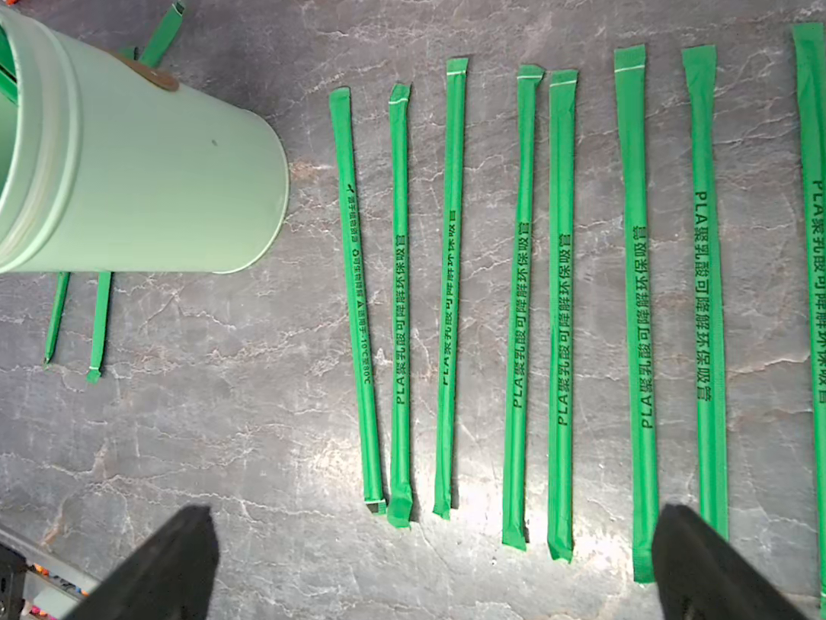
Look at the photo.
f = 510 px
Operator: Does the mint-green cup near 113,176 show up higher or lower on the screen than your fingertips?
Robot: In the photo, the mint-green cup near 113,176 appears higher than the fingertips.
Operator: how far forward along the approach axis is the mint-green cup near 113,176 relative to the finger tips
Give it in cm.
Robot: Along the gripper's pointing direction, the mint-green cup near 113,176 lies ahead of the fingertips by 14.9 cm.
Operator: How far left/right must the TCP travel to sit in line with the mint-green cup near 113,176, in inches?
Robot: Taken left-right from the claw, the mint-green cup near 113,176 is located 5.5 in to the left.
